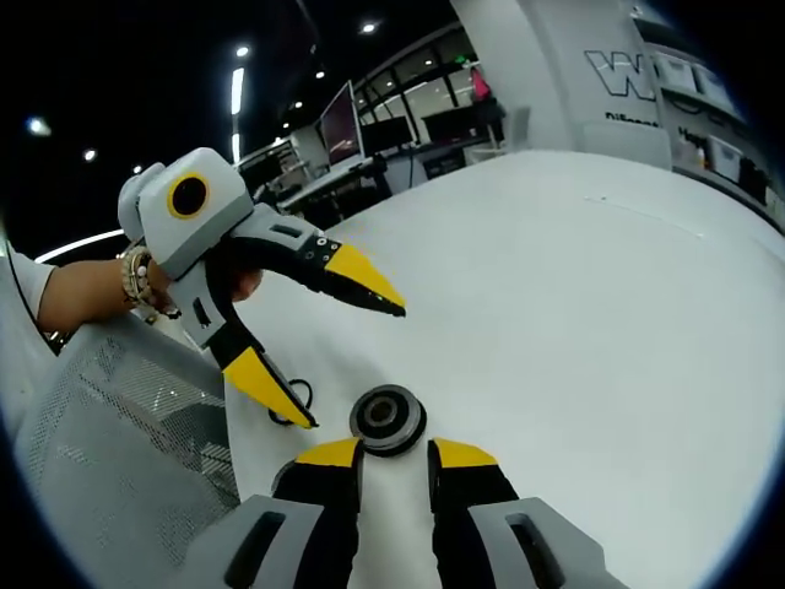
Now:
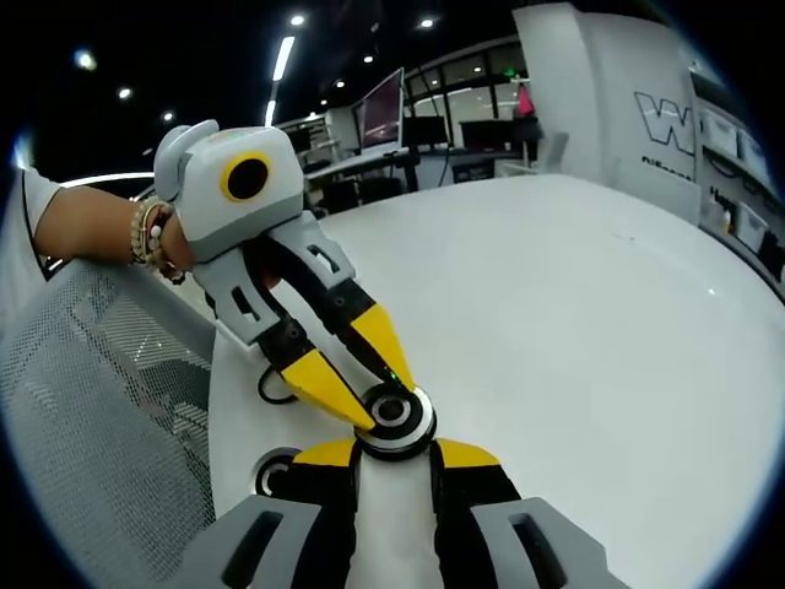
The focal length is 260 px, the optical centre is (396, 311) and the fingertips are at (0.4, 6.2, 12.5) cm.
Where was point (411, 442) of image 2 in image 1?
[401, 434]
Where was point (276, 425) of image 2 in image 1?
[288, 442]
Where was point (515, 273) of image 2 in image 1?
[490, 259]
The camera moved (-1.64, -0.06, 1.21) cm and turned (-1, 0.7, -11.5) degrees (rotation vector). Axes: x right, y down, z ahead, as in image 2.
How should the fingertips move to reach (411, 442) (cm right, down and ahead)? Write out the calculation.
Match in image 1: (401, 434)
Lens distortion: too large to triangulate
Depth by eye: about 11.0 cm
Right of the camera: about 0.7 cm
Down from the camera: about 6.0 cm
From the fingertips = (right, down, depth) - fingertips = (0.7, 6.0, 11.0) - (0.4, 6.2, 12.5) = (0.3, -0.2, -1.5) cm
Is that point where the fingertips would close? yes
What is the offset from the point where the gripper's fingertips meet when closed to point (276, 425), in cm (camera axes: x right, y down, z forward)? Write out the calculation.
Match in image 1: (288, 442)
Lens distortion: too large to triangulate
Depth by eye: about 14.4 cm
Right of the camera: about -7.7 cm
Down from the camera: about 7.3 cm
From the fingertips = (right, down, depth) - fingertips = (-7.7, 7.3, 14.4) - (0.4, 6.2, 12.5) = (-8.1, 1.1, 1.9) cm
Is that point where the fingertips would close? no
